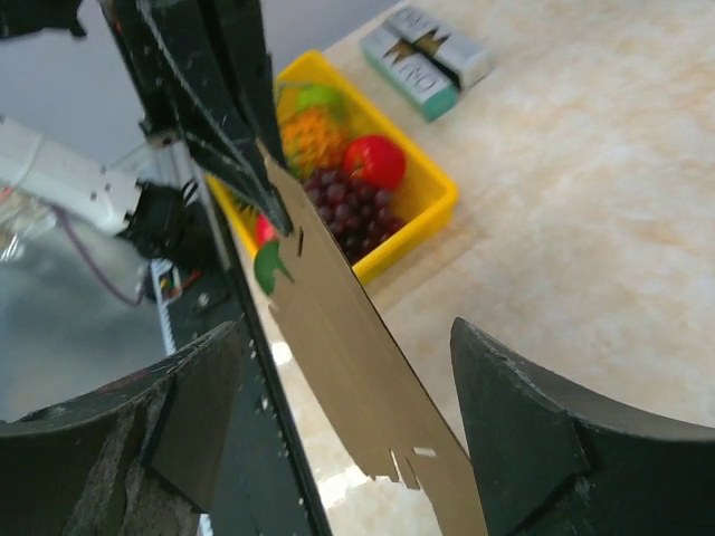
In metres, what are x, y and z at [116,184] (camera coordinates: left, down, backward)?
(0.285, -0.103, -0.514)

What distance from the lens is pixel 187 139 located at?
241mm

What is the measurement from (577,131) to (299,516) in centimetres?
55.3

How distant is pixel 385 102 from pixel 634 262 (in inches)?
15.95

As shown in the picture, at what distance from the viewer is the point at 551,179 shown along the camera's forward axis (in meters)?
0.522

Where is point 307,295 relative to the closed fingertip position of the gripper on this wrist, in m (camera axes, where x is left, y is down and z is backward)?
(0.027, -0.005, -0.125)

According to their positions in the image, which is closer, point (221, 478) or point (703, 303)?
point (703, 303)

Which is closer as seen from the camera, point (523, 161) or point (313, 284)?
point (313, 284)

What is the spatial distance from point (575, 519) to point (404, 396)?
146 millimetres

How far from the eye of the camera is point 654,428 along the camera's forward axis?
6.7 cm

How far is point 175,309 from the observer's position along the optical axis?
2.100ft

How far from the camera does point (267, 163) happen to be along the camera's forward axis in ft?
0.728

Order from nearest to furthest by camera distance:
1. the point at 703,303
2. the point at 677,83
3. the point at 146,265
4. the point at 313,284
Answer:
the point at 313,284 < the point at 703,303 < the point at 677,83 < the point at 146,265

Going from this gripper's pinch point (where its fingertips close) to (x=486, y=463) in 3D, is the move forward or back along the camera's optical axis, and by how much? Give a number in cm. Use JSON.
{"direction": "back", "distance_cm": 4.0}

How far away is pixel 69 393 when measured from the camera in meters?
0.649

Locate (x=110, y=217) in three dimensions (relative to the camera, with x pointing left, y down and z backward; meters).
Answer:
(0.291, -0.064, -0.511)

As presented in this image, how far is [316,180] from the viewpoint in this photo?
502 millimetres

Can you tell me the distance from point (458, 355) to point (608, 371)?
366mm

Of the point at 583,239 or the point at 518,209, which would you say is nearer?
the point at 583,239

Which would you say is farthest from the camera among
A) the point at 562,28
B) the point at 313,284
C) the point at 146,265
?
the point at 146,265

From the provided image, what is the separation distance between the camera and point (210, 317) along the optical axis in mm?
613

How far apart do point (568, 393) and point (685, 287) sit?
44.3 cm

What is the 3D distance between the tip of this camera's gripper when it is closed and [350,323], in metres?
0.080

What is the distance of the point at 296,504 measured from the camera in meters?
0.476

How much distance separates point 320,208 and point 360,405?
26.1 cm

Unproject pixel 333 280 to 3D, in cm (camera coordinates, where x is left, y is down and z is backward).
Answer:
(1.2, 0.5, -22.2)

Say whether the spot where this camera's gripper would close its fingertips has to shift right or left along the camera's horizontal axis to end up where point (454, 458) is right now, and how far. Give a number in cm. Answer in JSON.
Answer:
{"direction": "right", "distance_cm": 4.7}
